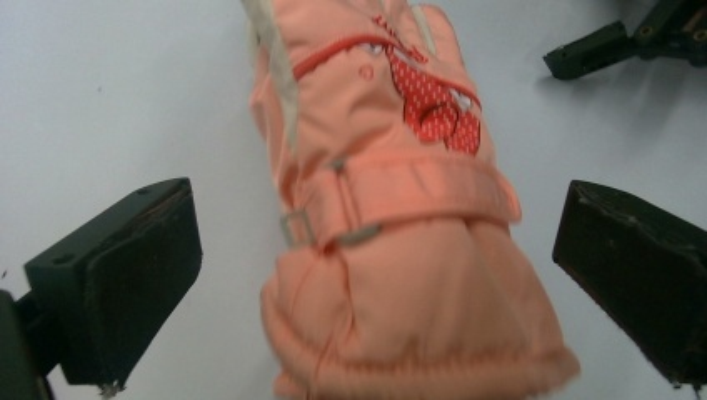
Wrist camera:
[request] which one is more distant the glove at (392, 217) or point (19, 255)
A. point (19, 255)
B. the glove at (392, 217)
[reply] A
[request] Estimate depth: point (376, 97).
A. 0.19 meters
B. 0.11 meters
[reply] B
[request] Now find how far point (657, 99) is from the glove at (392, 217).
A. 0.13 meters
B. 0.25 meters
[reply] B
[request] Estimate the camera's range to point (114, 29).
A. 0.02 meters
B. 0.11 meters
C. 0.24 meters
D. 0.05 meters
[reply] C
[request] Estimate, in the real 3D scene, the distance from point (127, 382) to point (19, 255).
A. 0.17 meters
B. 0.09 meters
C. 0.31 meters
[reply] B
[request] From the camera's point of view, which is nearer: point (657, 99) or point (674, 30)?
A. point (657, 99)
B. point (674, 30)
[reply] B
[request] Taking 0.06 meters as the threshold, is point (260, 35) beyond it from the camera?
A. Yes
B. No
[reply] A
